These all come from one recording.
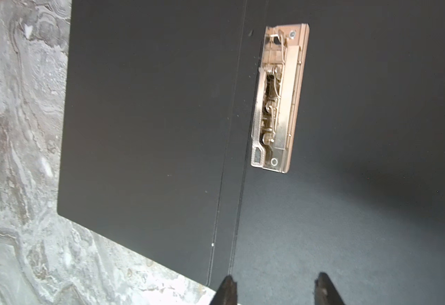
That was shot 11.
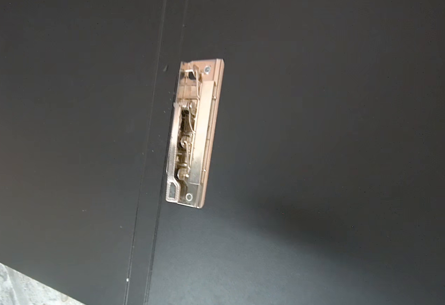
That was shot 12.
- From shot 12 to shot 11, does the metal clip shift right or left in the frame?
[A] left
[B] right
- B
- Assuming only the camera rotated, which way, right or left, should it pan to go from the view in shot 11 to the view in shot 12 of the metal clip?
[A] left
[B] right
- B
